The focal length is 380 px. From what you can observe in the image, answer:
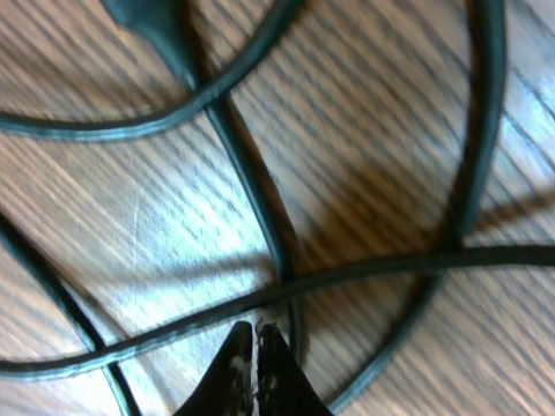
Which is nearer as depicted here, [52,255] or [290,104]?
[290,104]

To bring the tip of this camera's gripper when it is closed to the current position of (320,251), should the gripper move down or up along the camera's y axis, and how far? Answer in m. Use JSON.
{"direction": "up", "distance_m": 0.024}

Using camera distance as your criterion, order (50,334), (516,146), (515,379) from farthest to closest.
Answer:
(50,334) > (515,379) > (516,146)

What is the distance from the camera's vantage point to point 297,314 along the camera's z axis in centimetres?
9.5

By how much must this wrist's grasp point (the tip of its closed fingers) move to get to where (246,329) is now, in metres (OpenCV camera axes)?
(-0.001, -0.005, -0.008)

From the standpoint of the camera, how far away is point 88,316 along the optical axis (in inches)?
4.58

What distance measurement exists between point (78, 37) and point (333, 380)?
0.348 feet

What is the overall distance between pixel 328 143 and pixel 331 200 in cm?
1.2

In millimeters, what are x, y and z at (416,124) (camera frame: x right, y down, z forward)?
(26, -16, 71)

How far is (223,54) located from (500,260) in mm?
69

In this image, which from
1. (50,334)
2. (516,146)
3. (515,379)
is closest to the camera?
(516,146)

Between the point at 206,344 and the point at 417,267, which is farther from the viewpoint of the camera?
the point at 206,344

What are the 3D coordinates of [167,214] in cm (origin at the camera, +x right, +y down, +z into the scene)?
(-2.8, 0.2, 9.3)

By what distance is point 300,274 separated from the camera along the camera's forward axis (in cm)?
9.1

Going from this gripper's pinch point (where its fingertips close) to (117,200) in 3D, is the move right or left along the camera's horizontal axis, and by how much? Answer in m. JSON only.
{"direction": "left", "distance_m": 0.035}

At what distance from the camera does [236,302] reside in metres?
0.10

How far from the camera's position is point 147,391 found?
12.6 centimetres

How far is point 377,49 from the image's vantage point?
0.220 ft

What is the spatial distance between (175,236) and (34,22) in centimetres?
5.7

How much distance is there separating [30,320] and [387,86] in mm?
135

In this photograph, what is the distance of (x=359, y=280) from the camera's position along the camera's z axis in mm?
88

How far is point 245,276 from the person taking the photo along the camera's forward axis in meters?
0.10

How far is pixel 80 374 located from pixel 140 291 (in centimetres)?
5.6

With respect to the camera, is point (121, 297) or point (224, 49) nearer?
point (224, 49)

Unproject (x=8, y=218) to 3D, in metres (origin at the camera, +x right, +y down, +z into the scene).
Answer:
(-0.080, 0.003, 0.107)

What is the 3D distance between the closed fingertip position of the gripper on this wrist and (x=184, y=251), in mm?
29

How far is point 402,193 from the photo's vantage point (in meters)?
0.08
